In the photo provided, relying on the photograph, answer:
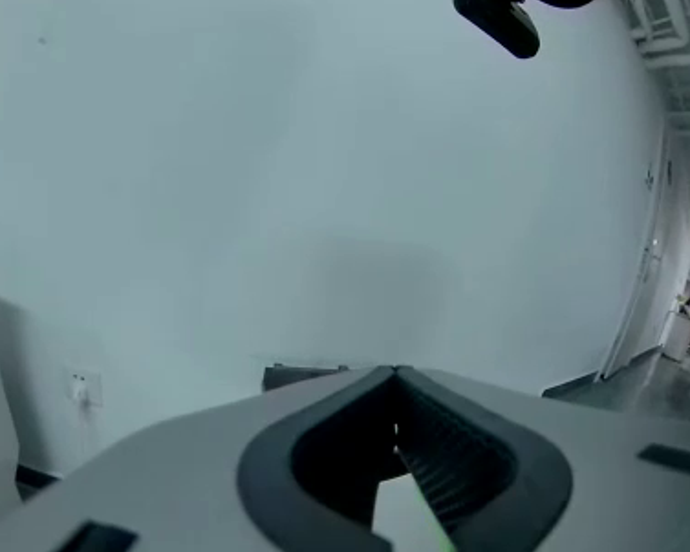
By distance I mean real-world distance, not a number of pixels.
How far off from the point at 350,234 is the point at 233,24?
461 millimetres

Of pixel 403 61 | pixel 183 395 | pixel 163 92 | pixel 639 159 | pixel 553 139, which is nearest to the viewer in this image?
pixel 163 92

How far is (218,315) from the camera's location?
52.6 centimetres

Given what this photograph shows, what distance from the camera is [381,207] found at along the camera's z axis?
0.565 meters

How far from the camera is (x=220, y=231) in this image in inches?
18.87

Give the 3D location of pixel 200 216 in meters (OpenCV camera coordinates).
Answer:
(-0.257, -0.098, 0.460)

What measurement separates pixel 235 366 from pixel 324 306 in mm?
227

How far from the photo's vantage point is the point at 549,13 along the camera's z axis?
53.1 centimetres

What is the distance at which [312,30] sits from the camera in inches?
15.79

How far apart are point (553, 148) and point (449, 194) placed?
1.645 ft

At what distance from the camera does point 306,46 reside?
1.349 feet

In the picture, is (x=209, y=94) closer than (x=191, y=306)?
Yes

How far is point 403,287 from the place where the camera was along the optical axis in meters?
0.646

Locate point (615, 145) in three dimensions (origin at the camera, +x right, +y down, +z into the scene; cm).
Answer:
(130.7, -60.5, 85.6)

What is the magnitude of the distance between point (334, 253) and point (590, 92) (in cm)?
123.0

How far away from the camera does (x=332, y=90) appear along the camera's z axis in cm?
45.5

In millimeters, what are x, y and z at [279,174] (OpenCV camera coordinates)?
(-124, -182, 480)

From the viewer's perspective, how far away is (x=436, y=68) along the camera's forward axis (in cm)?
49.8

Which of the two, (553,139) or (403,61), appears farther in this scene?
(553,139)

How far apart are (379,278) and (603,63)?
144.2cm

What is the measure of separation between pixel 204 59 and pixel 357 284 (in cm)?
52.6

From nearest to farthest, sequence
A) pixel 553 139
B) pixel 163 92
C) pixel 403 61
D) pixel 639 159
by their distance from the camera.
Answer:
1. pixel 163 92
2. pixel 403 61
3. pixel 553 139
4. pixel 639 159

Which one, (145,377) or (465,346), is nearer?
(145,377)
